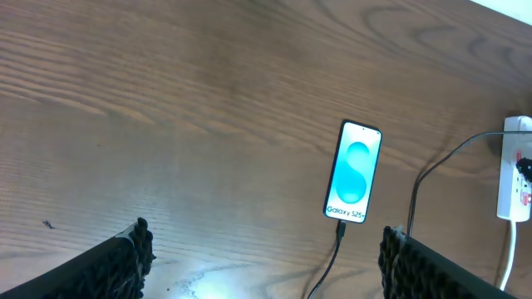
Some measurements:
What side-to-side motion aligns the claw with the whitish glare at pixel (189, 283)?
left by 0.110 m
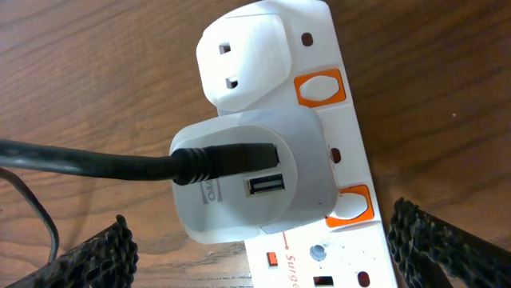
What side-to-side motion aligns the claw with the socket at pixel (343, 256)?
right by 0.040 m
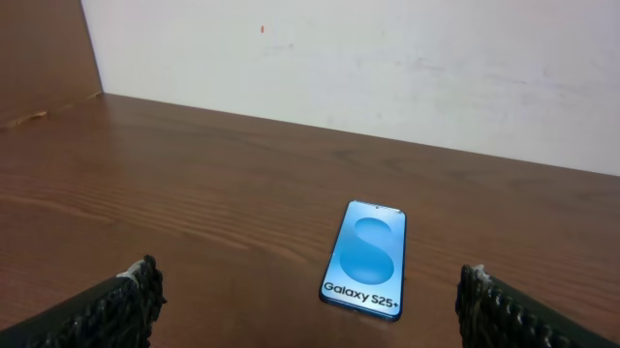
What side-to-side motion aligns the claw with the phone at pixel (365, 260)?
right by 0.055 m
